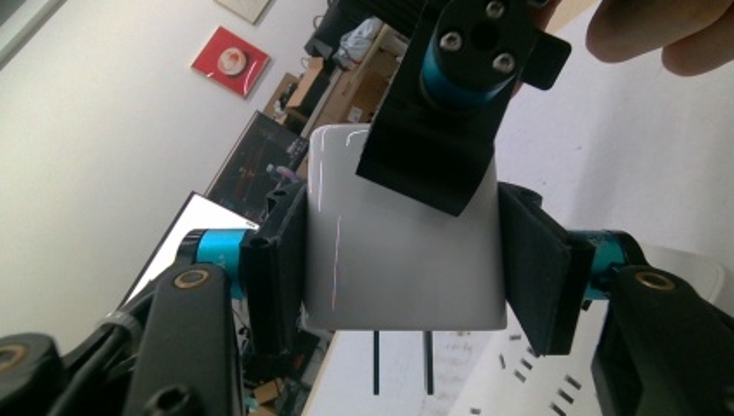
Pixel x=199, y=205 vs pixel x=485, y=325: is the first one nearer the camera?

no

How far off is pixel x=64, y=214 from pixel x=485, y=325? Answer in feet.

10.4 ft

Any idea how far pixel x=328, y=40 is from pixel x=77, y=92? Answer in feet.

5.8 ft

